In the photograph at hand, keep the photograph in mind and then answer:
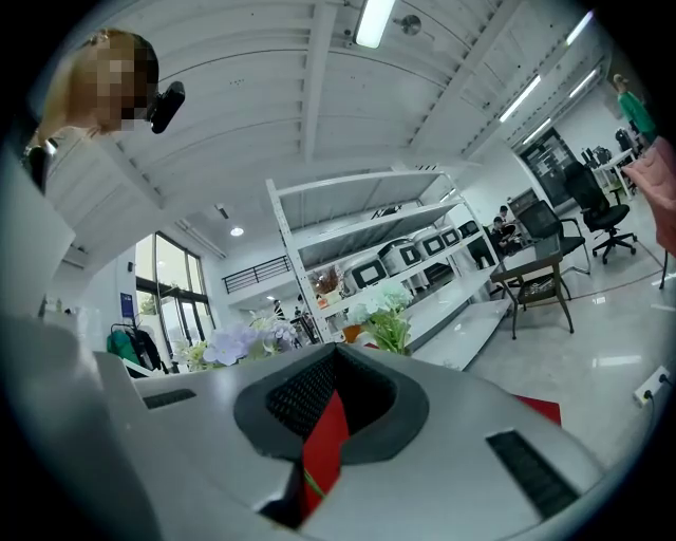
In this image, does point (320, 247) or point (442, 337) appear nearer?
point (320, 247)

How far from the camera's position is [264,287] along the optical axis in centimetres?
596.0

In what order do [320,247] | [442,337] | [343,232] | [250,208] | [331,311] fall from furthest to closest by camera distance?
[250,208]
[442,337]
[320,247]
[343,232]
[331,311]

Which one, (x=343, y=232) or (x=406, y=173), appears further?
(x=406, y=173)

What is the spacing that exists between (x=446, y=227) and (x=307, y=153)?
5.954 feet

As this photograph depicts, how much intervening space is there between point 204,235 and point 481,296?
7.506 meters

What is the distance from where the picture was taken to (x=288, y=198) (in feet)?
3.607

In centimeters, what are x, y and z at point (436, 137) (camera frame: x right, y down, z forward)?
(180.4, -238.2, 216.8)

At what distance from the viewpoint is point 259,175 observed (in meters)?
1.766

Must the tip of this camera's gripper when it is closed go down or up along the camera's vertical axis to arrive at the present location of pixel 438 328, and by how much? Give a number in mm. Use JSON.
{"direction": "down", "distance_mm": 650}

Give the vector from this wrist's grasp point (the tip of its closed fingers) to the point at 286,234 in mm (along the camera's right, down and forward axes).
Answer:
(-305, -257, 825)

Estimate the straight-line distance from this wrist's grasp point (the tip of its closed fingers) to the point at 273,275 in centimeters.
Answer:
657.2

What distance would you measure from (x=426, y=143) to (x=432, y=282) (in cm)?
336.9

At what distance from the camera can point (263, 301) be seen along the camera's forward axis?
5951 millimetres

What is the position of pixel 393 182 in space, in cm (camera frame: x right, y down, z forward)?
(55.4, -86.0, 145.0)

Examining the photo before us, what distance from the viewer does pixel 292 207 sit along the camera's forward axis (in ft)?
4.064

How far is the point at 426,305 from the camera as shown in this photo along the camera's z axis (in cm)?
141.5

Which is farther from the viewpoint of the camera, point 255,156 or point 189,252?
point 189,252

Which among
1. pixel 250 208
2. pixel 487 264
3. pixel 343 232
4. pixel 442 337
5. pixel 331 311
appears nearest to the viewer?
pixel 331 311

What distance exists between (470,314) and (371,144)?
108.82 inches

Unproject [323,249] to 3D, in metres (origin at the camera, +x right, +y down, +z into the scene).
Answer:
(-0.118, -0.144, 1.277)

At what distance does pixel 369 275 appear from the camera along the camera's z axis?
1107 mm

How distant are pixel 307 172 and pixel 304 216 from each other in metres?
0.926

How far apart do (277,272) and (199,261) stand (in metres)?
3.341

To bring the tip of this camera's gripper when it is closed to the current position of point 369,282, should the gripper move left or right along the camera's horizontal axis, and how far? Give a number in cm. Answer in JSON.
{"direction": "right", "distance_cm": 22.0}

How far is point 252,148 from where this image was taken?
4.739 ft

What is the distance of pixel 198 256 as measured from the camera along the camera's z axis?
5.299 meters
